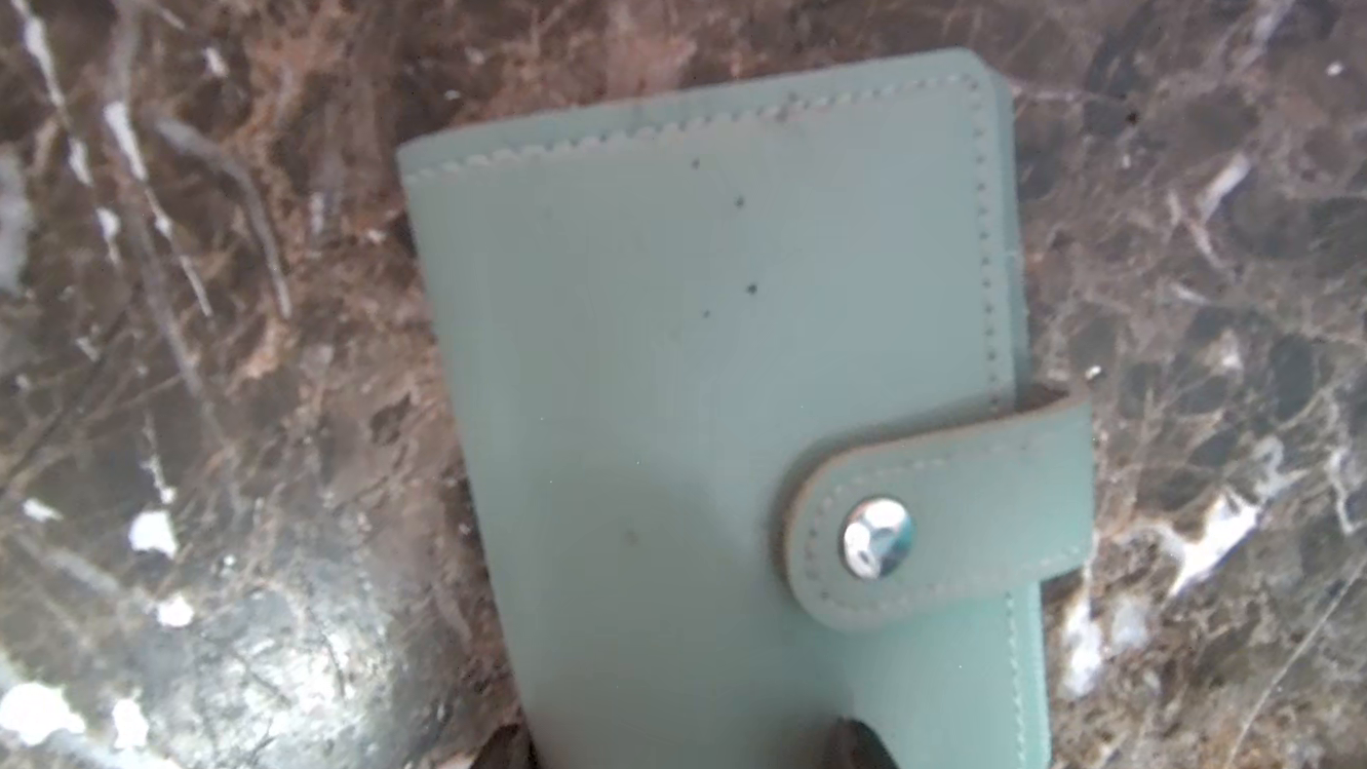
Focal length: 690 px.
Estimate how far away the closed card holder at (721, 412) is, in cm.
8.5
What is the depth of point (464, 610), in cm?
9.9
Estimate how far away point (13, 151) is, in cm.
8.2
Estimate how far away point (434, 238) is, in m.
0.07
